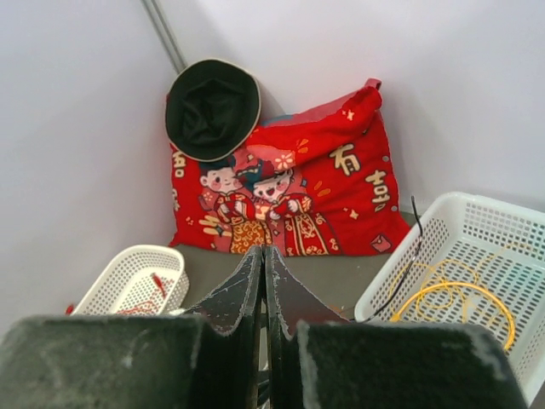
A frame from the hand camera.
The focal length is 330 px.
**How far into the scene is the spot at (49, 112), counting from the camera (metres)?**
The camera is 0.705 metres from the spot at (49, 112).

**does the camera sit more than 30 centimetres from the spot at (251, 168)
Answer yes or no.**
yes

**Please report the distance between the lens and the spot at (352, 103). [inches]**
The camera is 25.2 inches from the spot at (352, 103).

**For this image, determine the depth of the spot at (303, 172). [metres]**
Around 0.725 metres.

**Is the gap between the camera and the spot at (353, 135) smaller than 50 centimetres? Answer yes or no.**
no

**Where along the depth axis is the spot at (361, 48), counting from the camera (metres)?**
0.654 metres, roughly.

